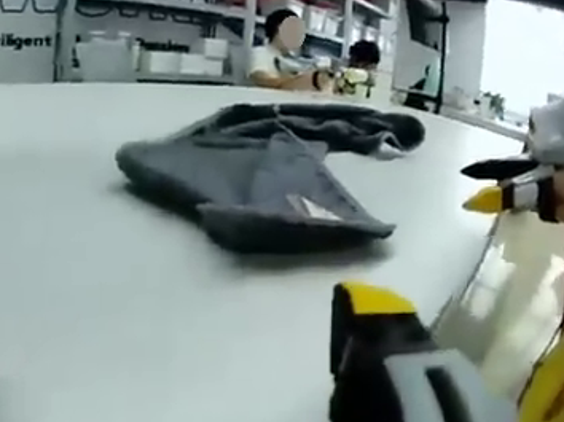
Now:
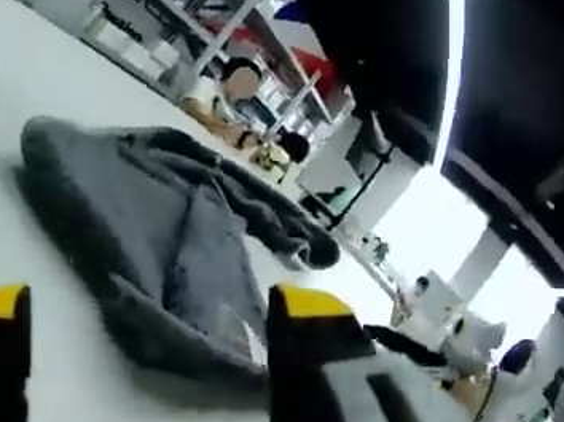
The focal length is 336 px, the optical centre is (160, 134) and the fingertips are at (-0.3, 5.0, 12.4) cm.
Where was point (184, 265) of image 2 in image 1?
[256, 186]
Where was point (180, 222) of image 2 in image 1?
[255, 163]
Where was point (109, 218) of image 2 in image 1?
[189, 181]
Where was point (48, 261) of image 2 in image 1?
[161, 221]
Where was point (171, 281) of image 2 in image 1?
[245, 196]
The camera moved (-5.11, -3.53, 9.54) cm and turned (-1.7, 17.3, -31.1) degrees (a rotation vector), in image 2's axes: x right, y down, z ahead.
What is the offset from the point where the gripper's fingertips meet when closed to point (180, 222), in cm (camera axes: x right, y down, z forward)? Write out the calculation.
In image 1: (255, 163)
Lens distortion: small
With the camera's turn undone = (255, 163) rotated by (1.7, -17.3, 31.1) degrees = (131, 170)
Parallax in y = 170 - 222 = -52 px
Pixels from centre = 170 - 134 = 36 px
Depth = (focal length * move down - pixels from centre * move ahead) / parallax = (336 * (-3.53) - 36 * 9.54) / (-52) = (-1186.08 - 343.44) / (-52) = -1529.52 / (-52) = 29.4 cm
Right of the camera ~ 1.8 cm
Down from the camera ~ 7.9 cm
From the fingertips = (right, down, depth) - fingertips = (1.8, 7.9, 29.4) - (-0.3, 5.0, 12.4) = (2.1, 2.9, 17.0) cm
Between the fingers? no
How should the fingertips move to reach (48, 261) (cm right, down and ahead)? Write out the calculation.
In image 1: (161, 221)
Lens distortion: too large to triangulate
Depth ~ 16.6 cm
Right of the camera ~ -6.1 cm
Down from the camera ~ 7.0 cm
From the fingertips = (right, down, depth) - fingertips = (-6.1, 7.0, 16.6) - (-0.3, 5.0, 12.4) = (-5.8, 2.0, 4.2) cm
Between the fingers? no
